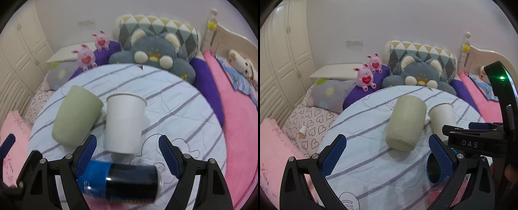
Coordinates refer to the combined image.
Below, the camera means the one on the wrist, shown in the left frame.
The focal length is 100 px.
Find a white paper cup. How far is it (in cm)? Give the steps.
Location: (124, 122)
Edge pixels: (124, 154), (129, 93)
Size in pixels = √((129 - 124)² + (154 - 93)²) = 61 px
Real size ≈ 8.8 cm
Distance from the camera = focal length · real size / size in pixels = 100 · 8.8 / 61 = 14.4 cm
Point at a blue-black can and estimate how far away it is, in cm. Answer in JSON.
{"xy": [119, 182], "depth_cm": 9.7}
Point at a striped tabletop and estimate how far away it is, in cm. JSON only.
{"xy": [185, 113], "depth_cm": 19.7}
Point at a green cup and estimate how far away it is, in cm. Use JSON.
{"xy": [75, 117], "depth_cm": 14.5}
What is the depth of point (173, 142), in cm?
17.0
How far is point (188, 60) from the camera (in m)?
0.606
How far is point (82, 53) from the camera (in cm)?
44.7
